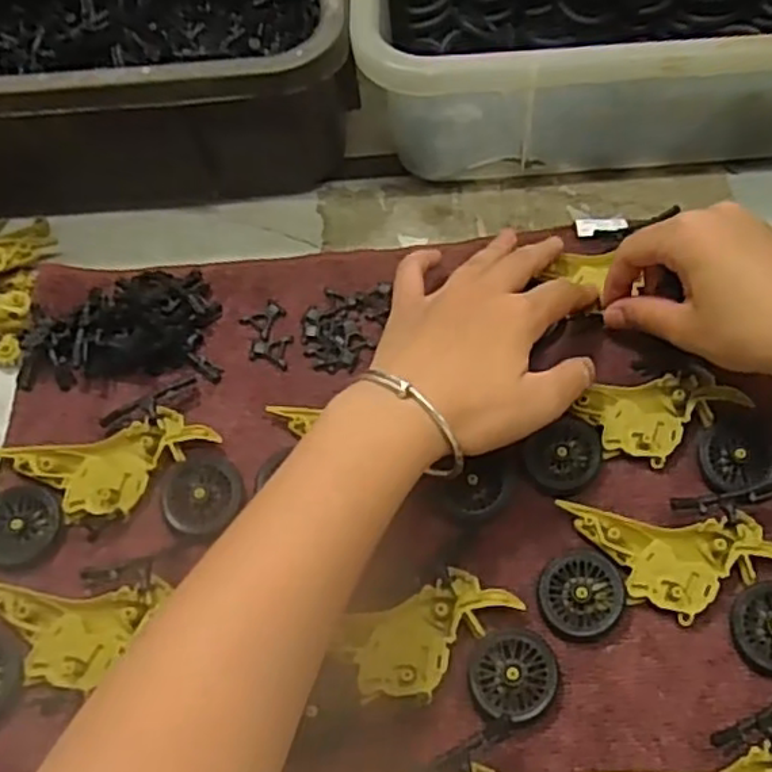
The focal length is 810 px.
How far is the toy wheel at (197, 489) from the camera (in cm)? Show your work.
Endpoints: (202, 449), (202, 539)
Physical size ≈ 4.2 cm
Size in pixels = 539 - 449 = 90 px
Depth = focal length * physical size / size in pixels = 810 * 4.2 / 90 = 37.8 cm
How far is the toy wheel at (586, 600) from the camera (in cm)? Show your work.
Endpoints: (580, 548), (580, 641)
Physical size ≈ 4.1 cm
Size in pixels = 641 - 548 = 93 px
Depth = focal length * physical size / size in pixels = 810 * 4.1 / 93 = 35.7 cm
